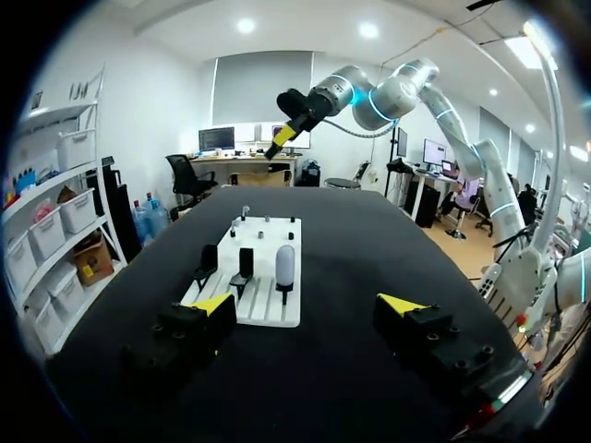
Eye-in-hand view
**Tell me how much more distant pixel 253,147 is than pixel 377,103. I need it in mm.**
Just about 2246 millimetres.

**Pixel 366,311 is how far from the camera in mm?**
Pixel 366,311 sits about 228 millimetres away.

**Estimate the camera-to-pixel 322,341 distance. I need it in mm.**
Roughly 187 millimetres.

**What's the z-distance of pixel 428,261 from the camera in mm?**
Estimated at 329 millimetres.

